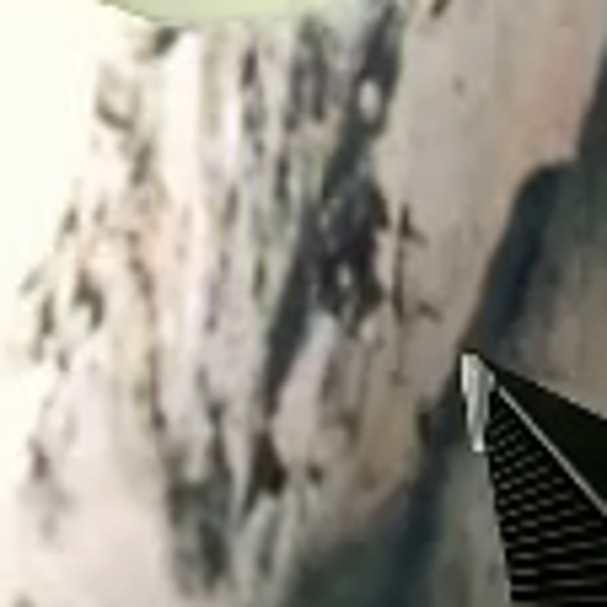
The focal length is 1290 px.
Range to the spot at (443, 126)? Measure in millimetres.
Approx. 376 millimetres
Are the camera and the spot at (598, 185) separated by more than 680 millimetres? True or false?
False
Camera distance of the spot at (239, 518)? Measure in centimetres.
Approx. 36.4 centimetres
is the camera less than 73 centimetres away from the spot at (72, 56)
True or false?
True
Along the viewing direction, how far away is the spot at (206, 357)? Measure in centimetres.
Approx. 34.9 centimetres
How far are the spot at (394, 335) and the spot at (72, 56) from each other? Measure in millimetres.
Approx. 128 millimetres
